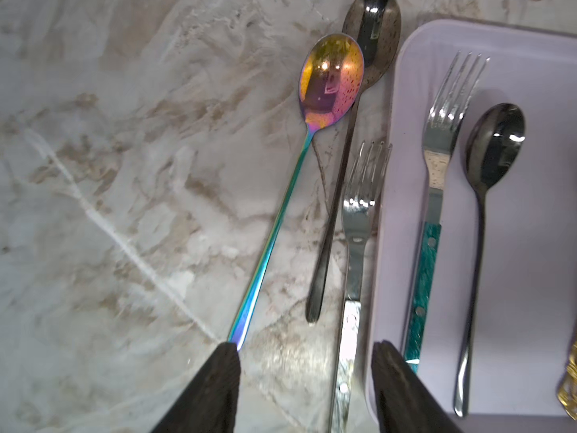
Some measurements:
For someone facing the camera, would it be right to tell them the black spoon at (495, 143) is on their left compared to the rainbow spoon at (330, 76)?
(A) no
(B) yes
B
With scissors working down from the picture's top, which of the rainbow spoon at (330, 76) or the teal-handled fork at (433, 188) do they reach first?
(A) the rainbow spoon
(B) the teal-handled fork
A
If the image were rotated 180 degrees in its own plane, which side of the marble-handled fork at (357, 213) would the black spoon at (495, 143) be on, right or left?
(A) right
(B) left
B
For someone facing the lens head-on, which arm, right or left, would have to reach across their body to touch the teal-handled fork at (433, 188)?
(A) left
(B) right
B
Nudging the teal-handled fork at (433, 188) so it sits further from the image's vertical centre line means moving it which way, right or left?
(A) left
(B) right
B
